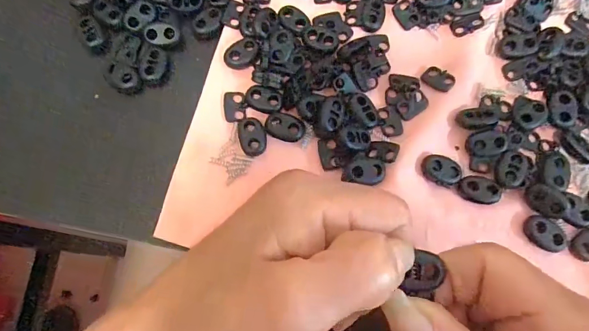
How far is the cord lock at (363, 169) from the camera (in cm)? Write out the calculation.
Edge pixels: (342, 168), (385, 176)
True span ≈ 2.3 cm
Span in pixels = √((385 - 342)² + (176 - 168)²) = 44 px
Focal length ≈ 380 px
Depth = focal length · true span / span in pixels = 380 · 2.3 / 44 = 19.9 cm
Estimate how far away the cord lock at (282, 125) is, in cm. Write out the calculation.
Edge pixels: (266, 120), (305, 134)
True span ≈ 2.3 cm
Span in pixels = √((305 - 266)² + (134 - 120)²) = 41 px
Depth = focal length · true span / span in pixels = 380 · 2.3 / 41 = 21.3 cm
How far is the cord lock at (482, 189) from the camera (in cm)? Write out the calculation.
Edge pixels: (457, 184), (501, 195)
True span ≈ 2.4 cm
Span in pixels = √((501 - 457)² + (195 - 184)²) = 45 px
Depth = focal length · true span / span in pixels = 380 · 2.4 / 45 = 20.3 cm
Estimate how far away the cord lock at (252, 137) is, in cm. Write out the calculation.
Edge pixels: (251, 117), (251, 156)
True span ≈ 2.2 cm
Span in pixels = 156 - 117 = 39 px
Depth = focal length · true span / span in pixels = 380 · 2.2 / 39 = 21.4 cm
